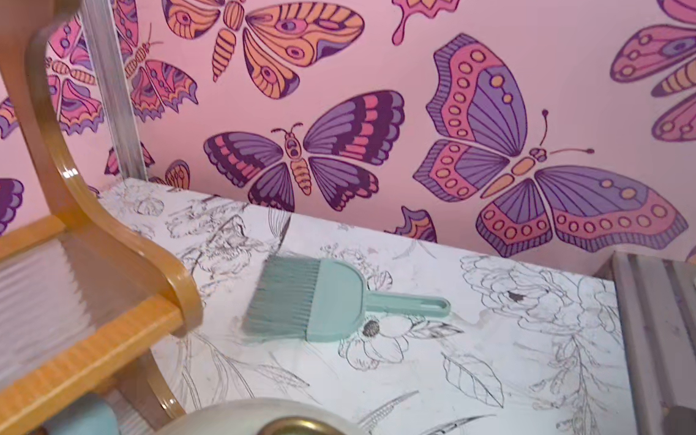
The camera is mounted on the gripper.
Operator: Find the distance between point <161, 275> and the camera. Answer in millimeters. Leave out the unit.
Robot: 175
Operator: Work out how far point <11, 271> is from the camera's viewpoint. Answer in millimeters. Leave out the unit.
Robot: 204
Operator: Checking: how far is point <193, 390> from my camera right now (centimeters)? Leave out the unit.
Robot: 32.4
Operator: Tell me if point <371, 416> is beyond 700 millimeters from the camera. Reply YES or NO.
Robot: NO
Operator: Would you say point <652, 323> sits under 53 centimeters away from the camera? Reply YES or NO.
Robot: YES
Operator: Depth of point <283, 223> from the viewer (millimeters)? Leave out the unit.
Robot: 571
